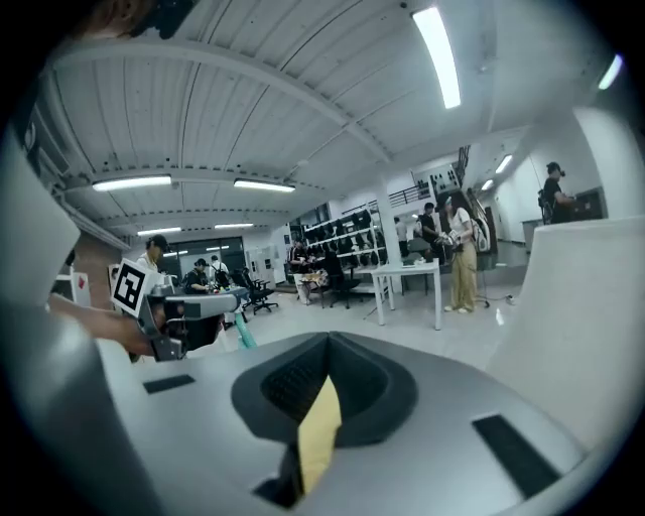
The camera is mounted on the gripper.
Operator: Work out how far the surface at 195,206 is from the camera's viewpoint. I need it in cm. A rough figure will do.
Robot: 310 cm.
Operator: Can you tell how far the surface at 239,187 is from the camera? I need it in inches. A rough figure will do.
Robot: 119 in.
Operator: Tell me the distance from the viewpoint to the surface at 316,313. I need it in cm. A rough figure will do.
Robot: 294 cm.
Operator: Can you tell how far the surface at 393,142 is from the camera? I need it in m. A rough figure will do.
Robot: 2.41 m.
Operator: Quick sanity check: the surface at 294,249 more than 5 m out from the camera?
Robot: No.
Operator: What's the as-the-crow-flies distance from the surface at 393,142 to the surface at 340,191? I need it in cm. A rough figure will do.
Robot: 186 cm.
